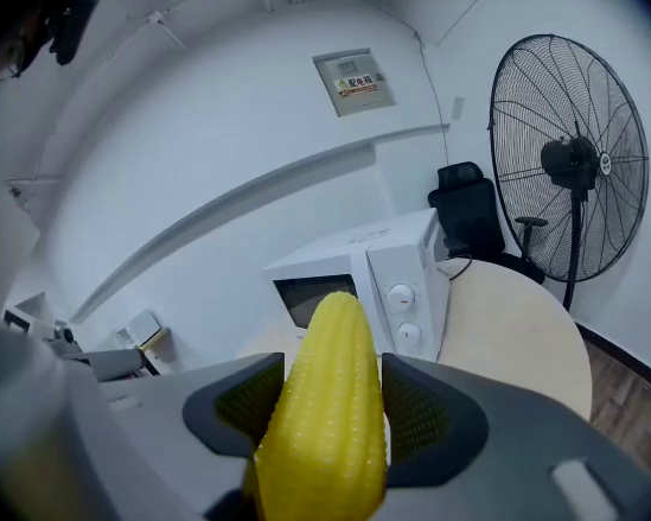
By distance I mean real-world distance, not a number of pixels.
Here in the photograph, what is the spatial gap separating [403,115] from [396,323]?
1.429 metres

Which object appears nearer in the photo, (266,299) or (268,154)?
(268,154)

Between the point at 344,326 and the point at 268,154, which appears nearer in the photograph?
the point at 344,326

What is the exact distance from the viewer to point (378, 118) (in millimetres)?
1032

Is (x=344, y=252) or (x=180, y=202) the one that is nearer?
(x=344, y=252)

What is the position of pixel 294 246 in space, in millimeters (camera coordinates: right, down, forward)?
(-236, -110, 1362)

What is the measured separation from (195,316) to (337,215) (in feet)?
5.266

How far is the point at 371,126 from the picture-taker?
1.046 m

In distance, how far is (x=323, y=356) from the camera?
0.265 ft

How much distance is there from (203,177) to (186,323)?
1377 millimetres

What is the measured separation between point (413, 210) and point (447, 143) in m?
0.632

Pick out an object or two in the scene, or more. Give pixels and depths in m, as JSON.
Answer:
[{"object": "corn cob", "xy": [325, 424], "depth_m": 0.054}]

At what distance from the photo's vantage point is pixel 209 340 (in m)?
1.535

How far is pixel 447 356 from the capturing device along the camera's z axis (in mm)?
289

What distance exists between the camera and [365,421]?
0.056 meters

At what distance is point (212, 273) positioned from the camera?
54.87 inches

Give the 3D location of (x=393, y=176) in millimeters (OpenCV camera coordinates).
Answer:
(479, -612, 1183)

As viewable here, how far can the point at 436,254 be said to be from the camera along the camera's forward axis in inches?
12.33
